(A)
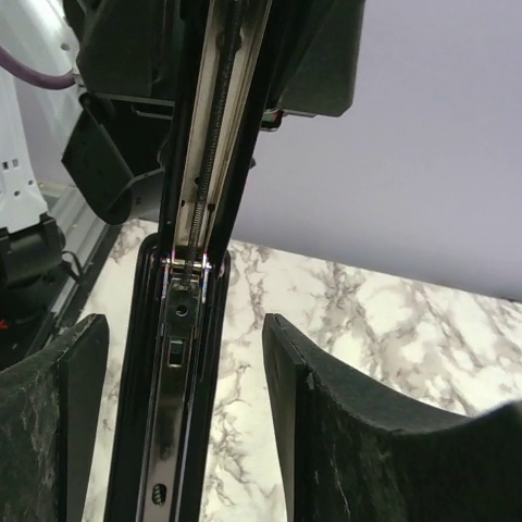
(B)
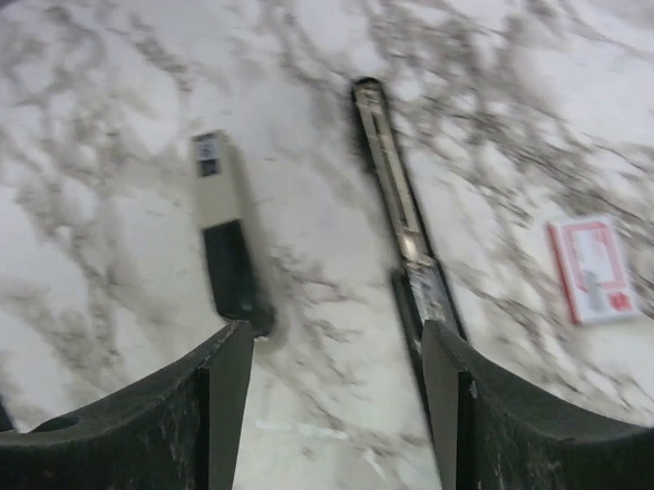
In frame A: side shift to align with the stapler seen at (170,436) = left: 5 mm
